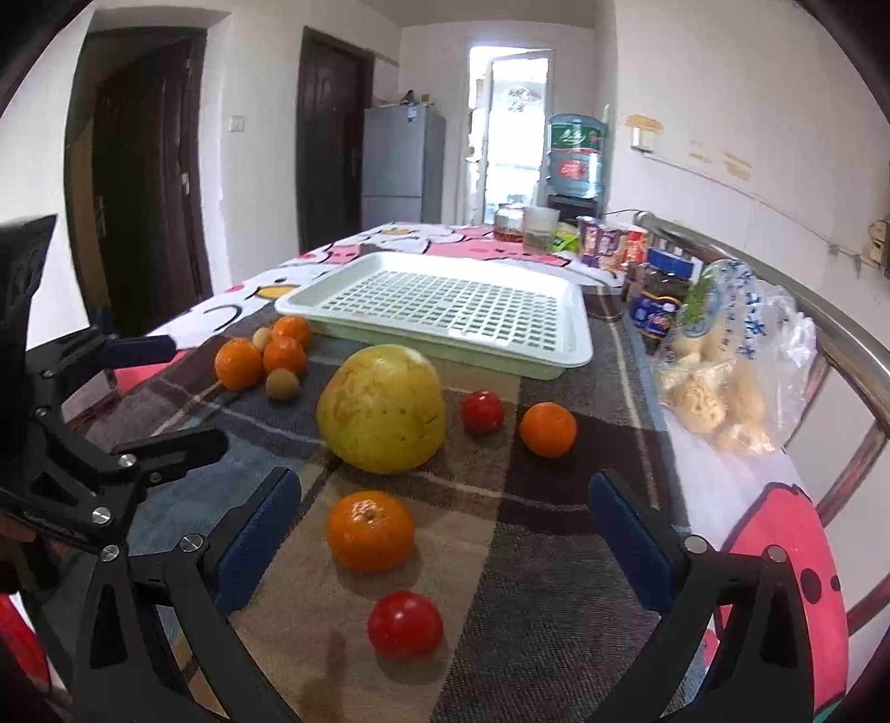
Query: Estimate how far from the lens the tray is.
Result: 41 cm.
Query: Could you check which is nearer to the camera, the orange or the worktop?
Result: The worktop.
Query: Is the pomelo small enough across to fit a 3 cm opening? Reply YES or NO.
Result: NO.
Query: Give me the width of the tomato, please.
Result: 3 cm.
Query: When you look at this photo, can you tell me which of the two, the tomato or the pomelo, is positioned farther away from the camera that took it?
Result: The tomato.
